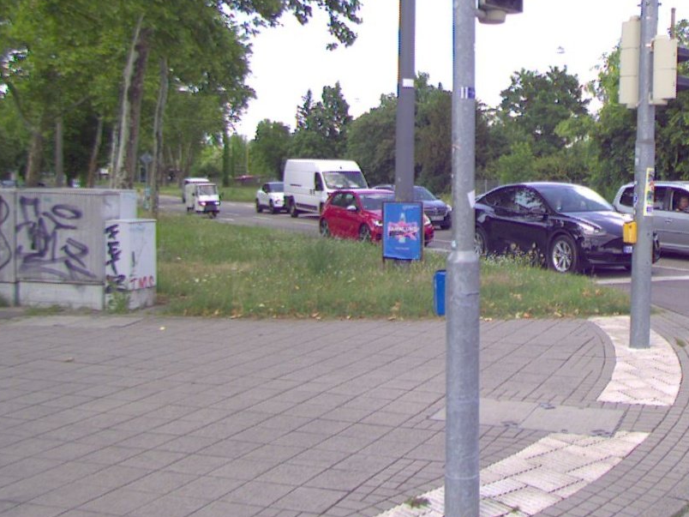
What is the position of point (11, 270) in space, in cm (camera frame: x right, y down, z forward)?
(-398, 12, 1151)

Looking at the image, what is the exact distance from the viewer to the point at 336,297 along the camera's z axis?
10613 mm

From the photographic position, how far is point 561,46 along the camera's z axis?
4083 centimetres

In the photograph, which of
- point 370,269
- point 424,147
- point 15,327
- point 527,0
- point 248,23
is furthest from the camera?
point 424,147

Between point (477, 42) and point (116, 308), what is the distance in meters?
8.05

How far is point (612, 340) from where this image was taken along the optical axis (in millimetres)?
8119

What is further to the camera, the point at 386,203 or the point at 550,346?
the point at 386,203

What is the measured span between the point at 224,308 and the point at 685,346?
5.40 meters

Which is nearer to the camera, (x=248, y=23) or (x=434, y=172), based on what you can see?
(x=248, y=23)

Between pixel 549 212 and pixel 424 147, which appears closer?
pixel 549 212

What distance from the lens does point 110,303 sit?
36.3ft

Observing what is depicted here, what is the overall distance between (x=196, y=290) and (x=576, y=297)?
4.75m

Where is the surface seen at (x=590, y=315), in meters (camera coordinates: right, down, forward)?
(2.91, 0.67, 9.83)

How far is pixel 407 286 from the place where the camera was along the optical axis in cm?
1111

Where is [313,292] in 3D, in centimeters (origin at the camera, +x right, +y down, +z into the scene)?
(-34, 41, 1089)

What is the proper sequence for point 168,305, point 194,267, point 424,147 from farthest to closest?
point 424,147 → point 194,267 → point 168,305

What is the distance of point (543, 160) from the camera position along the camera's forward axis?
69.6 m

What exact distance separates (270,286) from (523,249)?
441cm

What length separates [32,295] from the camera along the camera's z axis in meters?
11.5

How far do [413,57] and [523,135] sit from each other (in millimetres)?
62430

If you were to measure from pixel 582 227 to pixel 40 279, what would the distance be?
26.8ft

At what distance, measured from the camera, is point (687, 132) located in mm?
36987

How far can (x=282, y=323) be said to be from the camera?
32.0 feet
